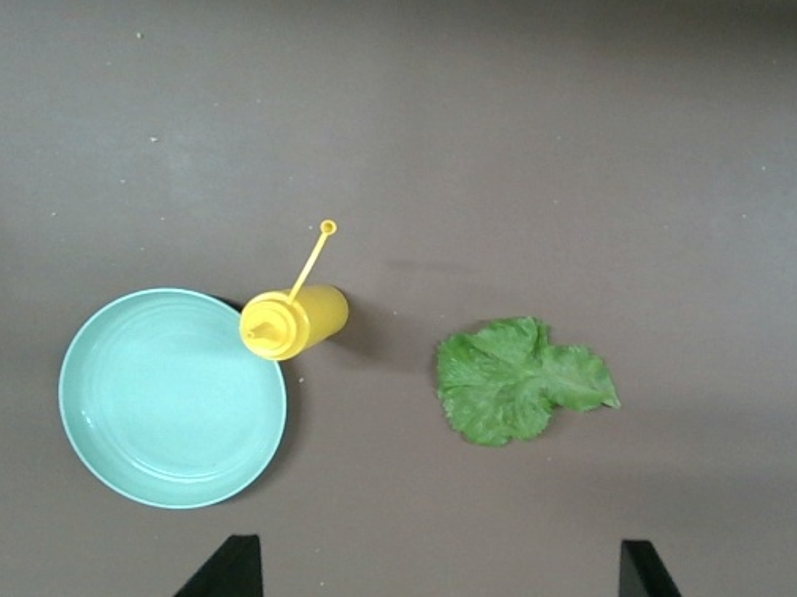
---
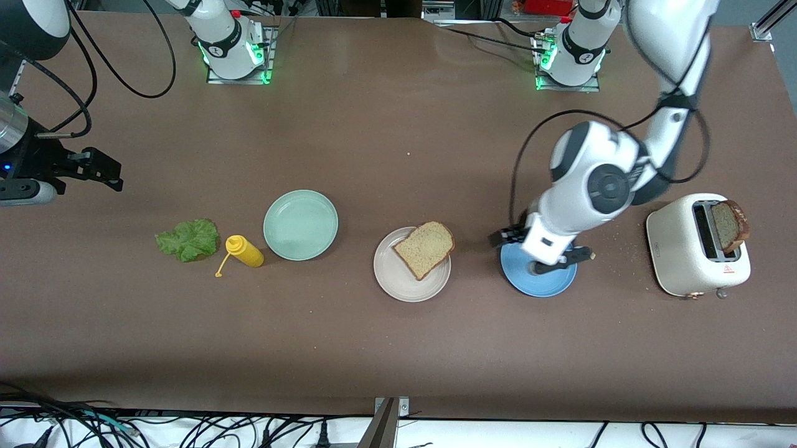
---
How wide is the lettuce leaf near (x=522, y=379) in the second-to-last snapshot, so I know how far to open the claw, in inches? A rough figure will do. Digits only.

6

